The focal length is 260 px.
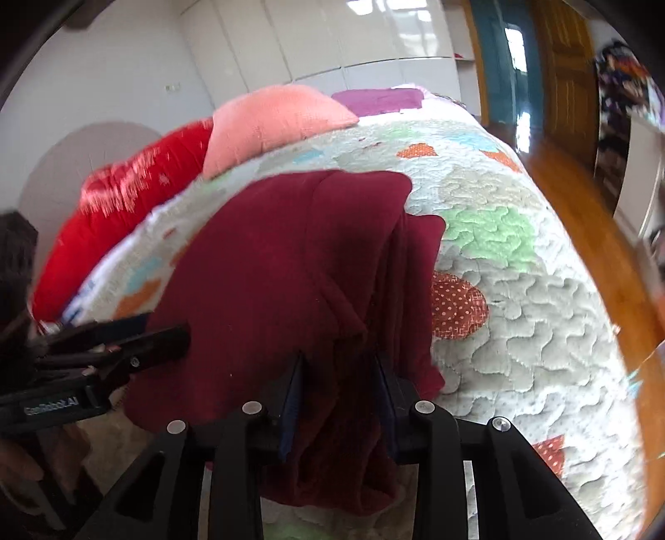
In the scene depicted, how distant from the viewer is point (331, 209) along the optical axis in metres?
0.154

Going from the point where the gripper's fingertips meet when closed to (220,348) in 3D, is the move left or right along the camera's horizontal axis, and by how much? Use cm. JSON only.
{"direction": "left", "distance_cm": 6.2}

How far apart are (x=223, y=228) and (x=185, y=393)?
12.9 cm

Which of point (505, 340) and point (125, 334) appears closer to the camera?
point (505, 340)

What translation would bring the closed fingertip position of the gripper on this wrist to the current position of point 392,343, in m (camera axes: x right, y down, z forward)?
(0.028, -0.013, -0.007)

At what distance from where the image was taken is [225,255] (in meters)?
0.166

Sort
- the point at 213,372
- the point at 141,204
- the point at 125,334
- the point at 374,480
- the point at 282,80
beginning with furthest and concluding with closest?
1. the point at 282,80
2. the point at 141,204
3. the point at 125,334
4. the point at 213,372
5. the point at 374,480

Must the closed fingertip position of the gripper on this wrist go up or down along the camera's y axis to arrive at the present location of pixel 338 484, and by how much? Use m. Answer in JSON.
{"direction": "down", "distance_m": 0.048}

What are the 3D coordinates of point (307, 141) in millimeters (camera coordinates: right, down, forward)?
(-63, -368, 534)

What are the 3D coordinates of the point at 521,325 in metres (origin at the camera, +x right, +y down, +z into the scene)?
(0.113, 0.018, 0.124)

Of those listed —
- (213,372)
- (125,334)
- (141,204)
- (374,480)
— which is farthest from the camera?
(141,204)

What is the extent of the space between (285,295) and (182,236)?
35.1cm

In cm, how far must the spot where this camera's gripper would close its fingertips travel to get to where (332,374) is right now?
2.1

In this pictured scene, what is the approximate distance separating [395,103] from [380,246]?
74.0 cm

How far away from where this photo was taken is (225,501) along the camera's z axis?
39 mm

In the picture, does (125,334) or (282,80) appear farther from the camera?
(282,80)

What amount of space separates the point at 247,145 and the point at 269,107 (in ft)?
0.384

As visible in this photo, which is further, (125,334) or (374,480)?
(125,334)

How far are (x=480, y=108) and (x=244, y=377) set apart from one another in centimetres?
284.9

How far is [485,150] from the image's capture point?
0.975 ft

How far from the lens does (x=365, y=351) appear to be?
11.8 cm

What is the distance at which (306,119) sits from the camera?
517 millimetres

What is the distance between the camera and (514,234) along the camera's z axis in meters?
0.174

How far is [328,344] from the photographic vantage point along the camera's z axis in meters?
0.113

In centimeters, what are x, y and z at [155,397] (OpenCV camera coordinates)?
(-11.3, 6.5, 12.5)

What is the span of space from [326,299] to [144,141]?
204.6 centimetres

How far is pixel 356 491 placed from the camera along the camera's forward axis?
88 mm
